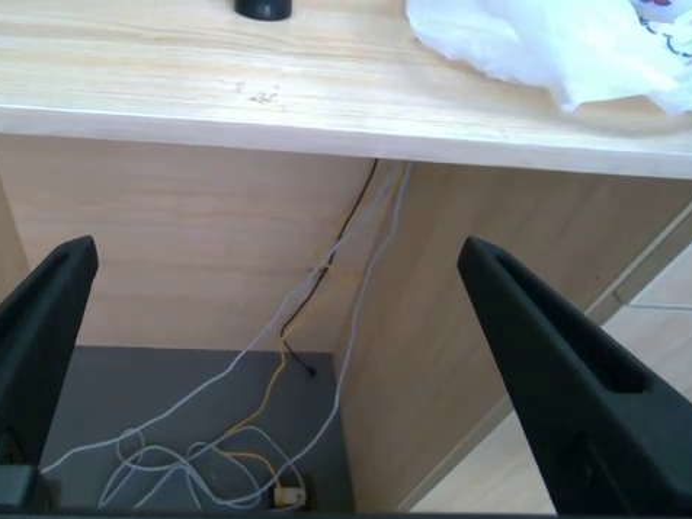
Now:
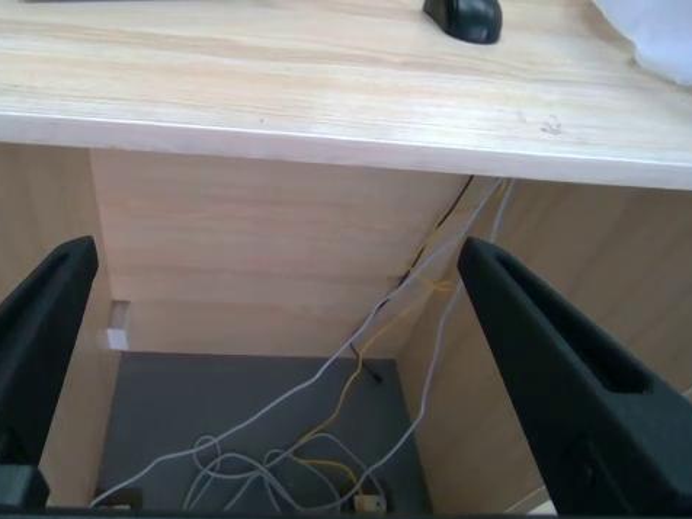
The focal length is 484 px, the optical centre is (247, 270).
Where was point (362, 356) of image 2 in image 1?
[294, 350]
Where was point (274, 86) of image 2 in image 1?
out of view
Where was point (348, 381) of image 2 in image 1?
[274, 374]
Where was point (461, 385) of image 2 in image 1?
[375, 377]
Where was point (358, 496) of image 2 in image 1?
[277, 488]
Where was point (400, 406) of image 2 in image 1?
[331, 399]
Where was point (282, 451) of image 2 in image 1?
[207, 443]
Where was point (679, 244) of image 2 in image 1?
[526, 228]
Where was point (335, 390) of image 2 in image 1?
[265, 383]
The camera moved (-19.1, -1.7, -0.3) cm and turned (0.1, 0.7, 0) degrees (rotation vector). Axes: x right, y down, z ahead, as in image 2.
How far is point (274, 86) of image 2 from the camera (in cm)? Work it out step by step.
In image 1: out of view, so can't triangulate
Estimated depth: about 29.4 cm
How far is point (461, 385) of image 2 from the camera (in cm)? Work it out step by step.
In image 1: (375, 377)
Lens distortion: small
With the camera's turn undone = (375, 377) rotated by (-0.1, -0.7, 0) degrees = (369, 378)
Disparity in x = 369 - 461 = -92 px
Pixels from centre = 369 - 247 = 122 px
Depth = (focal length * move right - pixels from centre * move ahead) / disparity = (484 * (-19.1) - 122 * (-0.3)) / (-92) = (-9244.4 - (-36.6)) / (-92) = -9207.8 / (-92) = 100.1 cm
